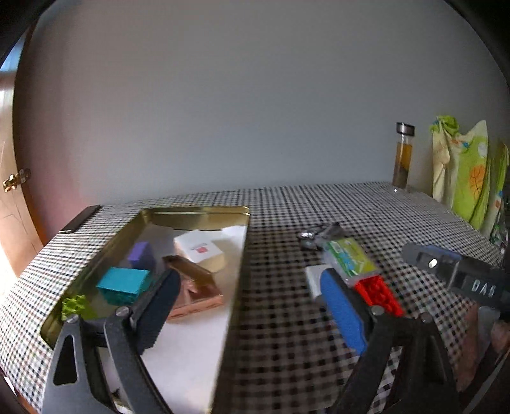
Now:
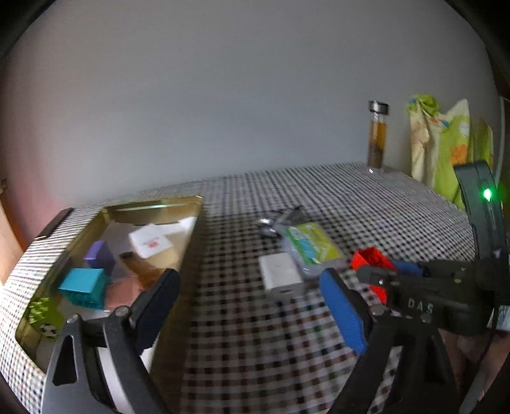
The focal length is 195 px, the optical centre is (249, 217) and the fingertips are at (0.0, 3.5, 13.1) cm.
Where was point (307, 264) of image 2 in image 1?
[348, 275]
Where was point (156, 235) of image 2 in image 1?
[203, 240]
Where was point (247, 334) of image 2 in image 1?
[295, 336]
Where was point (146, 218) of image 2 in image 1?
[190, 224]
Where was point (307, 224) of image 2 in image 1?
[345, 239]
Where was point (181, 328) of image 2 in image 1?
[233, 331]
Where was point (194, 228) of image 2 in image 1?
[244, 237]
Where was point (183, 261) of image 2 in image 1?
[240, 268]
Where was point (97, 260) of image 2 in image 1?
[140, 262]
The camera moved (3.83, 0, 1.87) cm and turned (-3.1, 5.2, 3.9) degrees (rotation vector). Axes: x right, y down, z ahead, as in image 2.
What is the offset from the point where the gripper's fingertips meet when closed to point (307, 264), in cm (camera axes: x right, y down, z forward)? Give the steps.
Same point in image 1: (348, 275)
Lens distortion: too large to triangulate
Depth ~ 18.5 cm
Right of the camera ~ 5.8 cm
Down from the camera ~ 4.7 cm
From the fingertips = (right, down, depth) - fingertips = (5.8, 4.7, 18.5) - (0.0, 3.5, 13.1) = (5.8, 1.2, 5.4) cm
Is that point where the fingertips would close? no
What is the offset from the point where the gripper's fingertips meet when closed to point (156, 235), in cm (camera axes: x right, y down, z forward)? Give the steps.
Same point in image 1: (203, 240)
Lens distortion: too large to triangulate
Depth ~ 22.9 cm
Right of the camera ~ -12.0 cm
Down from the camera ~ 2.3 cm
From the fingertips = (right, down, depth) - fingertips = (-12.0, 2.3, 22.9) - (0.0, 3.5, 13.1) = (-12.0, -1.2, 9.8) cm
Is that point where the fingertips would close? no
